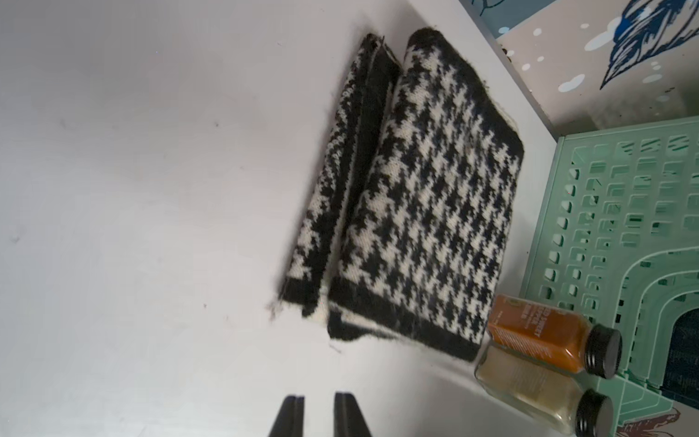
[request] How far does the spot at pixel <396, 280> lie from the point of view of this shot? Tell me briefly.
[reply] Its depth is about 20.9 cm.
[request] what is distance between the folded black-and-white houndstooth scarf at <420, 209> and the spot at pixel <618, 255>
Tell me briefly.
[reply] About 26.3 cm, straight-line.
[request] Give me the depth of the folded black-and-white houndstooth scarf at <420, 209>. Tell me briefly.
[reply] The depth is 22.3 cm.
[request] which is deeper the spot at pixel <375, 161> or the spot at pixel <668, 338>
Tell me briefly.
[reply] The spot at pixel <668, 338> is farther.
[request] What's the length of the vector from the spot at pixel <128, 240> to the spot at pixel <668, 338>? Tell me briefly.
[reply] About 65.2 cm, straight-line.
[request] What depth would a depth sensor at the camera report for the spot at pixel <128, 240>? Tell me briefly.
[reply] I'd estimate 15.7 cm.
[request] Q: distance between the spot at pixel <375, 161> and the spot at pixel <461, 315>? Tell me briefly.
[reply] Looks like 14.1 cm.
